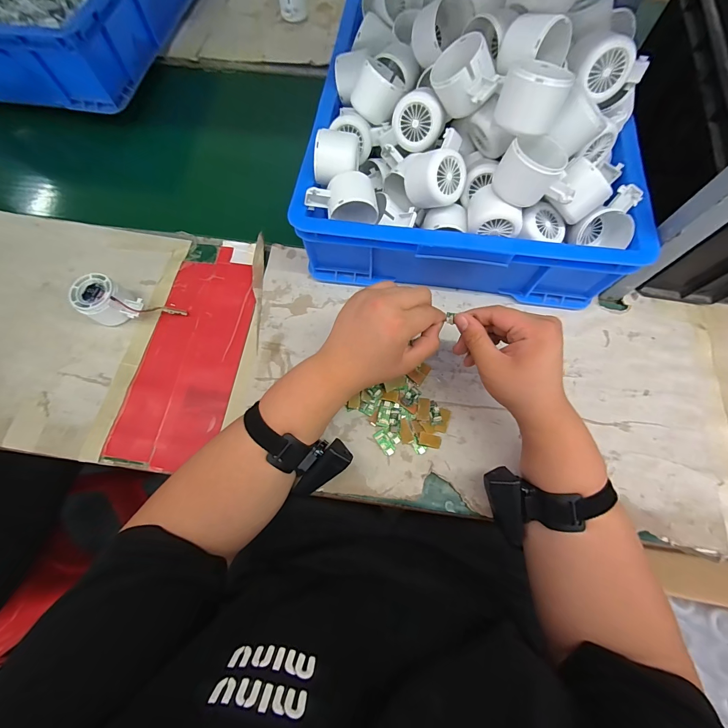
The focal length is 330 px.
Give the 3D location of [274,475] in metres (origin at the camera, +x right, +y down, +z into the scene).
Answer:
(-0.096, 0.119, 0.354)

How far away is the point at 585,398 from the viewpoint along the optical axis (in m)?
0.43

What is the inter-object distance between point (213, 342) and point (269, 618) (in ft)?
1.10

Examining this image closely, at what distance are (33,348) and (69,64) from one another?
45.8 cm

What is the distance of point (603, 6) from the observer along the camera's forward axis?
37.7 cm

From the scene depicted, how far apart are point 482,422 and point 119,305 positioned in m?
0.51

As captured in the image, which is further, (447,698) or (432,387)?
(432,387)

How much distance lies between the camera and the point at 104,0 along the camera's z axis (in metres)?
0.53

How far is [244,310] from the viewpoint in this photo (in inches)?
18.98

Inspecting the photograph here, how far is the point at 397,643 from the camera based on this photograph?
11.24 inches

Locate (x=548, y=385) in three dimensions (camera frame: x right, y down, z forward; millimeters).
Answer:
(169, 20, 304)

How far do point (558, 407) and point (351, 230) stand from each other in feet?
0.96

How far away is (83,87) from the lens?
56.3 cm

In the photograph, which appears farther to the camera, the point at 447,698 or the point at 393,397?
the point at 393,397

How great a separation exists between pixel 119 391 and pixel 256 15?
35.04 inches

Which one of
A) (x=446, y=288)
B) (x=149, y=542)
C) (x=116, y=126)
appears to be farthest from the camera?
(x=116, y=126)

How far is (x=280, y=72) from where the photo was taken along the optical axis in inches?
26.18

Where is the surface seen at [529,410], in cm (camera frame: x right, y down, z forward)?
(15.6, 4.4, 31.2)

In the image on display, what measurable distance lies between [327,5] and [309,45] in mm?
138

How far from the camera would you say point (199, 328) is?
0.47 metres

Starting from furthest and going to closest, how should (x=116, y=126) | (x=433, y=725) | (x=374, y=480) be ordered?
(x=116, y=126) → (x=374, y=480) → (x=433, y=725)

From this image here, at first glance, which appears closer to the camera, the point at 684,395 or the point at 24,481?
the point at 684,395

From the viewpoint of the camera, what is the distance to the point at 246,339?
46.8 cm
